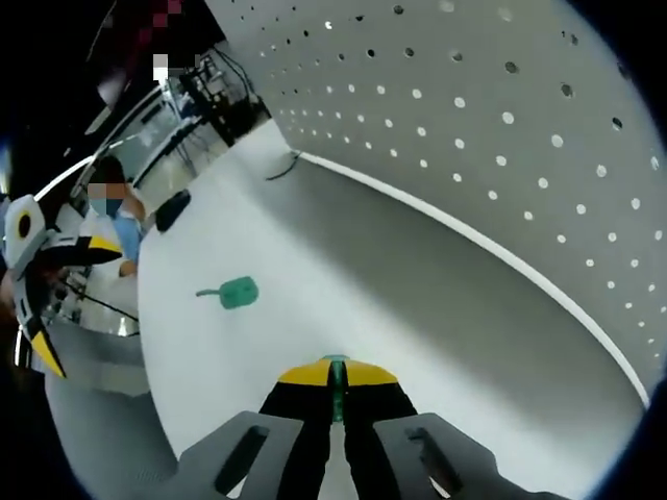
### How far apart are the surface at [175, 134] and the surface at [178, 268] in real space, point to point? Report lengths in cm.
48.3 cm.

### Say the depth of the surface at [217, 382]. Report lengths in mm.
149 mm.

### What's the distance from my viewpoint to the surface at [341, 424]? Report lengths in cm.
11.1 cm.

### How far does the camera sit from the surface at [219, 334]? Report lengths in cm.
17.4 cm.

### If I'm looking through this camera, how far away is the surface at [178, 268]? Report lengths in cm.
25.1 cm.

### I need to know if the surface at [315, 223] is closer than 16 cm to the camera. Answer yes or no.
No.

